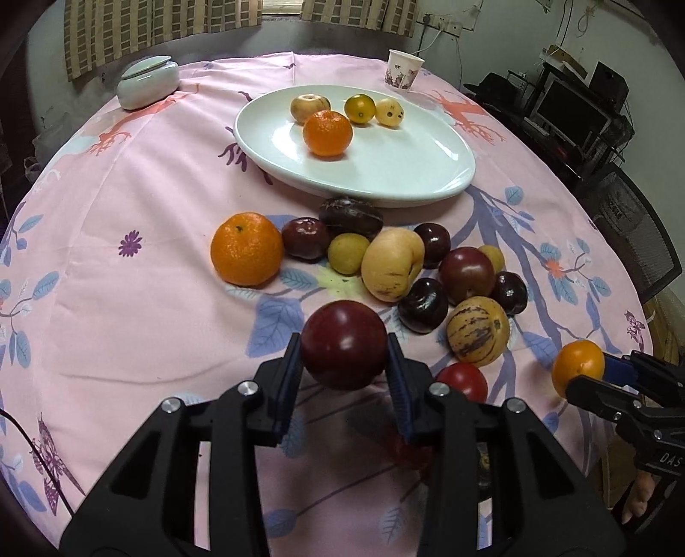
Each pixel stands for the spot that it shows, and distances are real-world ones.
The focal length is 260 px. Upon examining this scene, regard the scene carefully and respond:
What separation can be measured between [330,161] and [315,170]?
2.2cm

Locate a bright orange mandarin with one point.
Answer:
(328, 133)

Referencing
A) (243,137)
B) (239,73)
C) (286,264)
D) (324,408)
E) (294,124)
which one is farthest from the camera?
(239,73)

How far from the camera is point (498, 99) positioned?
91.1 centimetres

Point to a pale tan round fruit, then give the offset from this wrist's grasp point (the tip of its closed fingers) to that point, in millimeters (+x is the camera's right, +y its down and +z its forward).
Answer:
(309, 107), offset (-36, -218, 121)

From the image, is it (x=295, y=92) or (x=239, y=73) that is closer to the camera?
(x=295, y=92)

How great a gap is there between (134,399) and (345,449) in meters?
0.125

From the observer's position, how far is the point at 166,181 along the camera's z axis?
0.662 feet

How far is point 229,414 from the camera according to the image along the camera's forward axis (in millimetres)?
63

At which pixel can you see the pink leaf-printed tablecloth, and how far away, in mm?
(129, 326), 127 mm

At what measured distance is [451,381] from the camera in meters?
0.121

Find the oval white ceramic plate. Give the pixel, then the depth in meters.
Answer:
(428, 184), 0.237 meters

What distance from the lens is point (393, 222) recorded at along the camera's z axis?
0.208 m

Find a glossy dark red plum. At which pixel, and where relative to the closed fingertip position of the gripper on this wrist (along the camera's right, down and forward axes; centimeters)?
[343, 344], offset (0.1, -0.8, -3.4)

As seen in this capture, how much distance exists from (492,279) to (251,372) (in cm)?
15.9

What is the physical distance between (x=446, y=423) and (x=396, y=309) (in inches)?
4.10

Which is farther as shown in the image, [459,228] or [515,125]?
[515,125]

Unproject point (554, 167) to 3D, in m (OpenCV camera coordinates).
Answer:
(0.839, -0.413, 0.725)

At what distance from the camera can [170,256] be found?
16.1cm

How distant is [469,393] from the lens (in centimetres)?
11.6

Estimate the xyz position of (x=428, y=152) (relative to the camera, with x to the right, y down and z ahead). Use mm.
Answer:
(102, -143, 279)

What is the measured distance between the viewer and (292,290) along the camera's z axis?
16.1 centimetres
